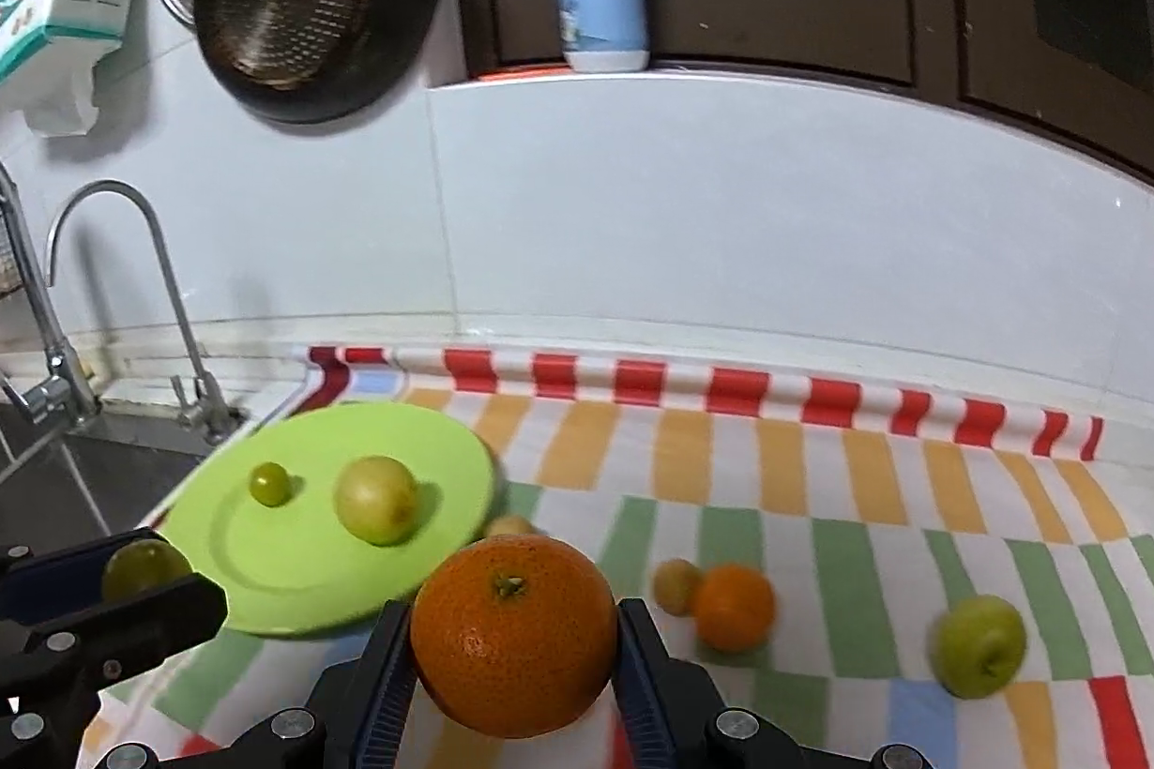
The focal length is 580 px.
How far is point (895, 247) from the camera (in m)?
0.326
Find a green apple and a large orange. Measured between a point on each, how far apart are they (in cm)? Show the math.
Green apple: at (976, 654), depth: about 18.5 cm
Large orange: at (512, 624), depth: about 9.8 cm
Offset across the image: about 21.4 cm
Depth offset = 18.5 - 9.8 = 8.7 cm
Distance = sqrt(offset across the image^2 + depth offset^2) = sqrt(21.4^2 + 8.7^2) = 23.1 cm
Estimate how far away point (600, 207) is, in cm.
38.4
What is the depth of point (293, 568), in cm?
31.8
